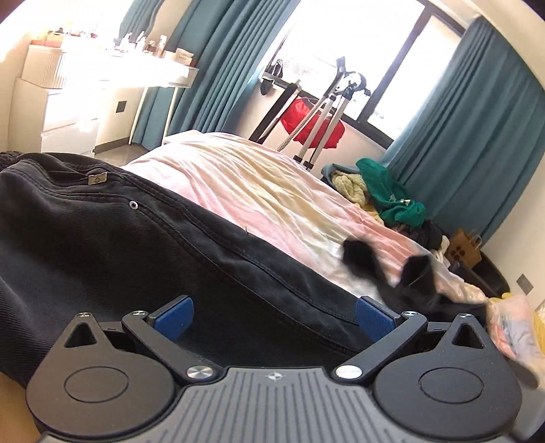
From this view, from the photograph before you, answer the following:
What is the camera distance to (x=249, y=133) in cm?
181.0

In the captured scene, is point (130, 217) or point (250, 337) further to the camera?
point (250, 337)

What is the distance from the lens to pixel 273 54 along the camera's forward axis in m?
1.513

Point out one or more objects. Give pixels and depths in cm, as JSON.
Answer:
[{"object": "white dresser", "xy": [85, 95], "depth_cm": 71.0}, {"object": "red cloth", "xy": [297, 116], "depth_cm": 130.1}]

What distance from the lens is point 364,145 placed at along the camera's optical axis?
1.765 m

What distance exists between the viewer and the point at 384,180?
1556mm

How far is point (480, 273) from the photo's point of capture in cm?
154.1

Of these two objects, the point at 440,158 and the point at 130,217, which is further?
the point at 440,158

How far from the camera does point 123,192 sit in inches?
8.31

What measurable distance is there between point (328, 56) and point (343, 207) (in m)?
1.634

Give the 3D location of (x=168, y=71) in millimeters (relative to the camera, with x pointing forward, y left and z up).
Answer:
(1188, 642, 998)

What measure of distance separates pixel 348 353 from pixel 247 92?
181.0 centimetres

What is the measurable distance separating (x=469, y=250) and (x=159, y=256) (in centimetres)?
206.7

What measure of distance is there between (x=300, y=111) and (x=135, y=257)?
135.2 cm

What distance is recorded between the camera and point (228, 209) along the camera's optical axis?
41.1cm

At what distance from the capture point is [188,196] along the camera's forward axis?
0.365m

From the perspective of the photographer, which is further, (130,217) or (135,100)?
(135,100)

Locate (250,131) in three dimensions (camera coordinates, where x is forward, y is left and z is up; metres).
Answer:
(1.800, 0.188, 0.805)
